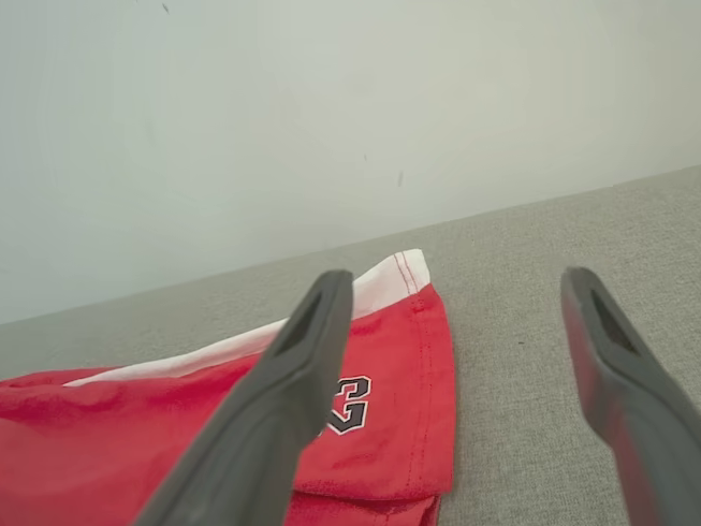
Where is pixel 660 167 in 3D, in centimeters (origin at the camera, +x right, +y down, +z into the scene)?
(34.4, -10.5, 53.0)

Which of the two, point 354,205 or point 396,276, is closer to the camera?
point 396,276

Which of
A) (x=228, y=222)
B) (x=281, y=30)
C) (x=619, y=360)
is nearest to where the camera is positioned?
(x=619, y=360)

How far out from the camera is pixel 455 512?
21.8 cm

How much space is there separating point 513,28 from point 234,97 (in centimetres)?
31.0

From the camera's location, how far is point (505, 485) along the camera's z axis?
0.722 feet

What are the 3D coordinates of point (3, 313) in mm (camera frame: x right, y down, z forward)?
(-473, 68, 852)

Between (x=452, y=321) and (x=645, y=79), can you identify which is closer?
(x=452, y=321)

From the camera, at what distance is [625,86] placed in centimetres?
49.7

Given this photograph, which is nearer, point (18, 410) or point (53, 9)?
point (18, 410)

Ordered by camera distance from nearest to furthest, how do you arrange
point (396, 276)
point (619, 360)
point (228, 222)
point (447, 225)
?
point (619, 360), point (396, 276), point (447, 225), point (228, 222)

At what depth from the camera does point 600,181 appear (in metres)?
0.558

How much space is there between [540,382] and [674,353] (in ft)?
0.230

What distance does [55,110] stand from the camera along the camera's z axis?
2.178ft

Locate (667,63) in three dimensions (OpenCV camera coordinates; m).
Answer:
(0.319, -0.204, 0.474)

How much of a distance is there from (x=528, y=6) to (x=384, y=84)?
16.9cm

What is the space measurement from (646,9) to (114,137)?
599 millimetres

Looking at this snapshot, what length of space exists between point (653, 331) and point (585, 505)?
0.343 ft

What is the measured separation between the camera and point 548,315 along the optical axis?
0.297m

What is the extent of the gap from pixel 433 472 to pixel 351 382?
65 millimetres

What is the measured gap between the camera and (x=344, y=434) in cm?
23.9

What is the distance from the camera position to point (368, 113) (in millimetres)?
582

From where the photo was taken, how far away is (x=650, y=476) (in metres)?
0.062
